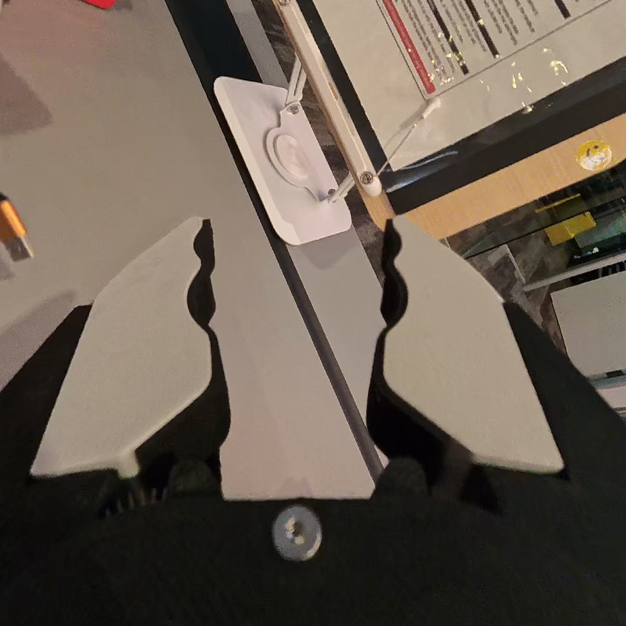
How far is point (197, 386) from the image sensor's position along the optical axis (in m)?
0.07

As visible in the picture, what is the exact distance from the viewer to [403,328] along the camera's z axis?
8.7 centimetres

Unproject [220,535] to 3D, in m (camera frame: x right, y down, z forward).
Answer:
(-0.011, 0.026, 0.055)

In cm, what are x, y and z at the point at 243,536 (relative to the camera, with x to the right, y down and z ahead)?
(-0.8, 2.6, 5.5)

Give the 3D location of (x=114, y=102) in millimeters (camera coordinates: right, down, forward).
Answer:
(-183, -195, 349)

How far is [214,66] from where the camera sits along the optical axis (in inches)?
18.21

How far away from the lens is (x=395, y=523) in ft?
0.19

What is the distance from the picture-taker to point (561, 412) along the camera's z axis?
0.241 ft

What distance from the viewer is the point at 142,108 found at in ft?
1.22

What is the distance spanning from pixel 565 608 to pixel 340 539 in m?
0.02

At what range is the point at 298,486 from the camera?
0.40 metres

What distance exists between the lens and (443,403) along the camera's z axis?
7.4 centimetres

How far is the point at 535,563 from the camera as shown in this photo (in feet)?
0.18
